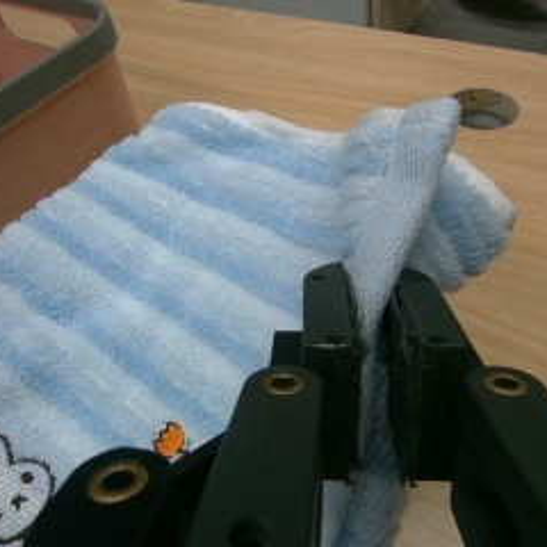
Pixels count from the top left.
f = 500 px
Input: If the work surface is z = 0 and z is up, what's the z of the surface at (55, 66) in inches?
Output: roughly 3.3 inches
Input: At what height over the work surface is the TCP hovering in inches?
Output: roughly 4.1 inches
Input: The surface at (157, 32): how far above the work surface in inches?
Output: roughly 0.0 inches
